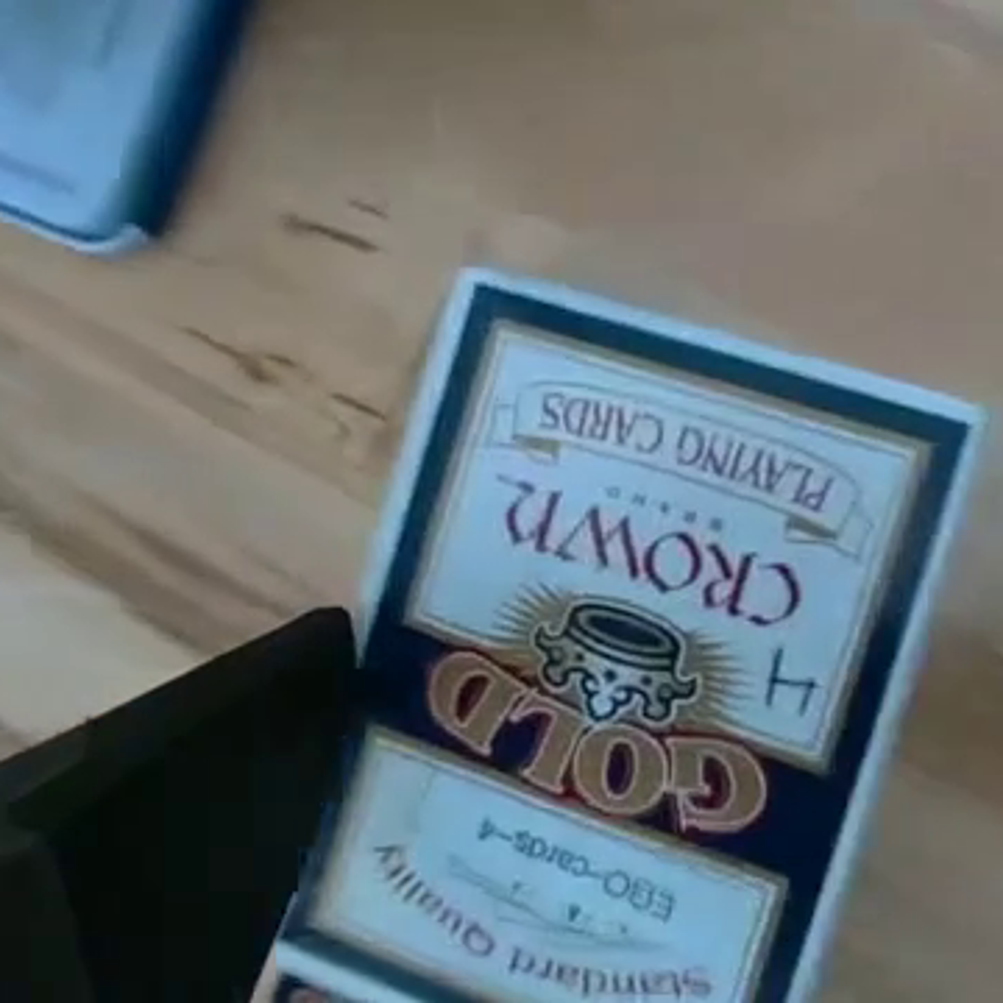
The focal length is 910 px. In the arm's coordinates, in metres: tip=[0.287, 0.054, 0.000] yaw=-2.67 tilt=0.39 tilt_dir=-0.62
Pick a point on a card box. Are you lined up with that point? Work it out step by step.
Card box: at (625, 728)
Going straight down, the gripper lands at: (691, 655)
Error right in the picture ≈ -0.005 m
Error up in the picture ≈ -0.005 m
Picture right, in the arm's axes = (cos(yaw), sin(yaw)) = (cos(-2.67), sin(-2.67)) = (-0.891, -0.454)
Picture up, in the arm's axes = (-sin(yaw), cos(yaw)) = (0.454, -0.891)
Move = error right × picture right + error up × picture up = -0.005 × (-0.891, -0.454) + (-0.005) × (0.454, -0.891) = (0.002, 0.007) m
Target = tip + move = (0.287, 0.054) + (0.002, 0.007) = (0.289, 0.061) m
Distance to move = √(0.002² + 0.007²) = 0.007 m
Lined up (within 0.02 m)? 0.007 < 0.02, so yes
